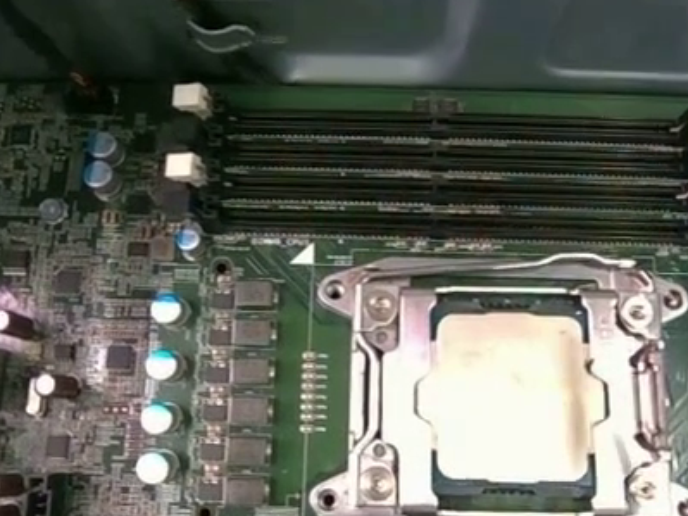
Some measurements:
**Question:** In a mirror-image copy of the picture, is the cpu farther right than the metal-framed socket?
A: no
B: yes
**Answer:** A

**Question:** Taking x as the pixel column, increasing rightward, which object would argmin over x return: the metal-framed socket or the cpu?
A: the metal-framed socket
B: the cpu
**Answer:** A

